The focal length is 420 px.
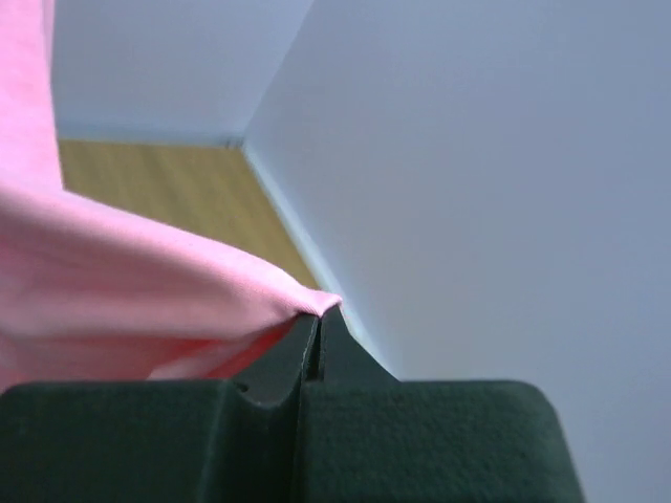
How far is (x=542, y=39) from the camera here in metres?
0.625

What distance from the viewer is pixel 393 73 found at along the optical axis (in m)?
0.807

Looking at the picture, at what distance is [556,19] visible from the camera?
0.610m

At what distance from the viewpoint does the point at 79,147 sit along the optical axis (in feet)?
2.632

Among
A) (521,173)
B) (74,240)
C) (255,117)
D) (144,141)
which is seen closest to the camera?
(74,240)

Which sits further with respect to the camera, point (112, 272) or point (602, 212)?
point (602, 212)

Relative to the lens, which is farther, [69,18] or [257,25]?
[257,25]

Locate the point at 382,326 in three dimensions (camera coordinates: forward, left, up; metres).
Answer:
(0.914, -0.098, -0.158)

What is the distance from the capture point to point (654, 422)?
597 millimetres

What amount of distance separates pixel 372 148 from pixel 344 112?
0.112 meters

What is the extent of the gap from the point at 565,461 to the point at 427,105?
31.88 inches

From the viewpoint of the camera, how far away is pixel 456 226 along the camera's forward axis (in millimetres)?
764

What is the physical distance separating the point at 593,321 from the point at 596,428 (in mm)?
175

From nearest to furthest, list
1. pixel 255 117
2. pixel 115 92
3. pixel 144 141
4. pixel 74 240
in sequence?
pixel 74 240 → pixel 115 92 → pixel 144 141 → pixel 255 117

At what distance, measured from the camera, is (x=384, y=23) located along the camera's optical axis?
2.645 feet

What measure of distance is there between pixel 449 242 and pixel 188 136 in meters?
0.698

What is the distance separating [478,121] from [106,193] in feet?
2.270

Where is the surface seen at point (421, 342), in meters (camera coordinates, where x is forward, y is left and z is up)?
(0.849, -0.173, -0.179)

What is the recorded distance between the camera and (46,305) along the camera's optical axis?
0.155 metres

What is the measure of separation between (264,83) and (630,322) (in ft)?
3.002

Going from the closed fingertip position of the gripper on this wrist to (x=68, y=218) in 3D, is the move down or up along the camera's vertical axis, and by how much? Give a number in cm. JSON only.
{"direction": "up", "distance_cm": 3.1}

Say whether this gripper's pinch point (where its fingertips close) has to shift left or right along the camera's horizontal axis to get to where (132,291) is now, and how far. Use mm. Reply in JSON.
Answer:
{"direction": "left", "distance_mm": 69}

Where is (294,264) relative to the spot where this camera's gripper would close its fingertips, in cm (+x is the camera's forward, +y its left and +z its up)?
(81.2, 9.5, -0.4)

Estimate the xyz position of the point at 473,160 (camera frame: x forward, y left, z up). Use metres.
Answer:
(0.726, -0.238, 0.165)

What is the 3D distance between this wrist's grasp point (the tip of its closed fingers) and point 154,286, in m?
0.060

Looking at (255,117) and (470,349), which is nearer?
(470,349)

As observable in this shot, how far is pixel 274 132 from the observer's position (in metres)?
1.066
